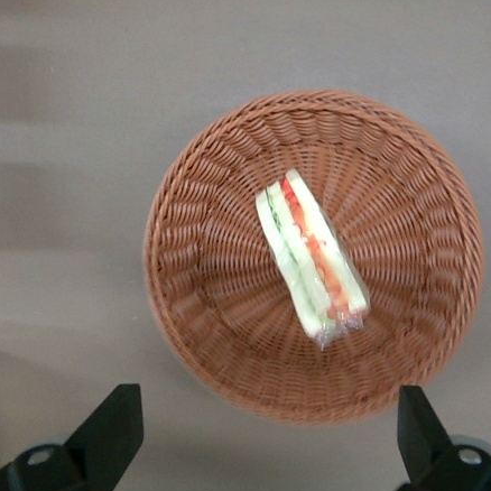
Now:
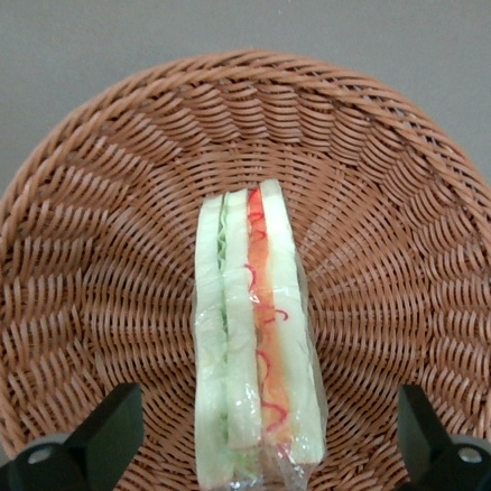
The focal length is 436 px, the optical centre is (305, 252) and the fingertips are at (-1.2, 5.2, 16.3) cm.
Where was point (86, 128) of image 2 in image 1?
[178, 179]
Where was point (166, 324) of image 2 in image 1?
[258, 280]
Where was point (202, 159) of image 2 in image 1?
[244, 172]
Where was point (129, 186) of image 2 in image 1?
[207, 204]
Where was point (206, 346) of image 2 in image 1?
[288, 272]
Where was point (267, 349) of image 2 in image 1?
[320, 262]
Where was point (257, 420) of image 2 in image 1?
[326, 295]
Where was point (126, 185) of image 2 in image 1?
[205, 204]
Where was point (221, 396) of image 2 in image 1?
[304, 292]
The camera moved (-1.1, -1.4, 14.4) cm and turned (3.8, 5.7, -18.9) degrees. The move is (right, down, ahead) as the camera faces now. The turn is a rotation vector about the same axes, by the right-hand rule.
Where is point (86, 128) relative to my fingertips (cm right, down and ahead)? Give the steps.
In image 1: (178, 179)
Lens distortion: small
With the camera's turn undone = (178, 179) rotated by (-3.8, -5.7, 18.9) degrees = (159, 161)
Shift in x = 159 − 86 = 73 px
Pixels from centre = 159 − 305 = -146 px
Depth = (focal length × move right − pixels from centre × move ahead) ÷ shift = (436 × (-1.1) − (-146) × 14.4) ÷ 73 = (-479.6 − (-2102.4)) ÷ 73 = 1622.8 ÷ 73 = 22.2 cm
Right of the camera = (x − centre x) × depth ÷ focal length = (86 − 305) × 22.2 ÷ 436 = -11.2 cm
Down from the camera = (y − centre y) × depth ÷ focal length = (128 − 252) × 22.2 ÷ 436 = -6.3 cm
From the fingertips = (right, down, depth) − fingertips = (-11.2, -6.3, 22.2) − (-1.2, 5.2, 16.3) = (-10.0, -11.5, 5.9) cm
Between the fingers? no
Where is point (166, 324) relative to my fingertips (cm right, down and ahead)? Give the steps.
In image 1: (258, 280)
Lens distortion: small
With the camera's turn undone = (258, 280) rotated by (-3.8, -5.7, 18.9) degrees = (202, 285)
Shift in y = 285 − 324 = -39 px
Pixels from centre = 285 − 252 = 33 px
Depth = (focal length × move down − pixels from centre × move ahead) ÷ shift = (436 × (-1.4) − 33 × 14.4) ÷ (-39) = (-610.4 − 475.2) ÷ (-39) = -1085.6 ÷ (-39) = 27.8 cm
Right of the camera = (x − centre x) × depth ÷ focal length = (166 − 305) × 27.8 ÷ 436 = -8.9 cm
Down from the camera = (y − centre y) × depth ÷ focal length = (324 − 252) × 27.8 ÷ 436 = 4.6 cm
From the fingertips = (right, down, depth) − fingertips = (-8.9, 4.6, 27.8) − (-1.2, 5.2, 16.3) = (-7.7, -0.6, 11.5) cm
Between the fingers? no
